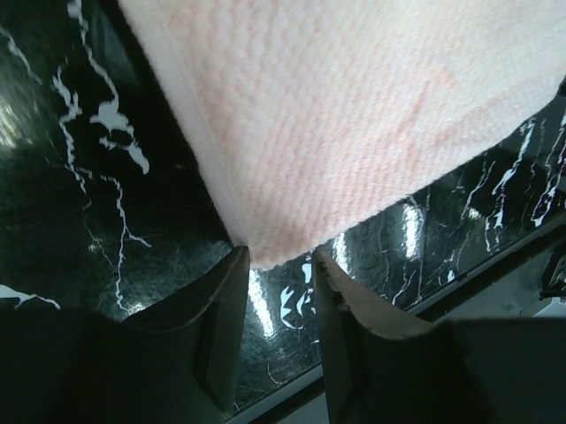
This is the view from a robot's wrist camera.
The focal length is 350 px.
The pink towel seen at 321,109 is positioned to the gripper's right.
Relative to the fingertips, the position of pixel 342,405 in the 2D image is lower.
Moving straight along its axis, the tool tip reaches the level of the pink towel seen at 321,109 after 0.029 m.
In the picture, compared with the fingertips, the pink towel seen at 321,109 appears higher.
